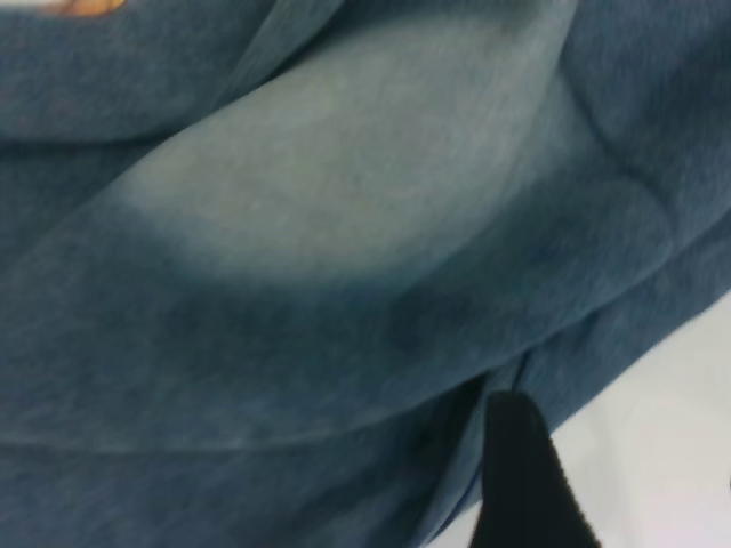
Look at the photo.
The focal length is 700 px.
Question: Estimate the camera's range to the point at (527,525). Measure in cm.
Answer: approx. 8.4 centimetres

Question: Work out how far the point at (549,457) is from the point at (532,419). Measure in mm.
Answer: approx. 14 millimetres

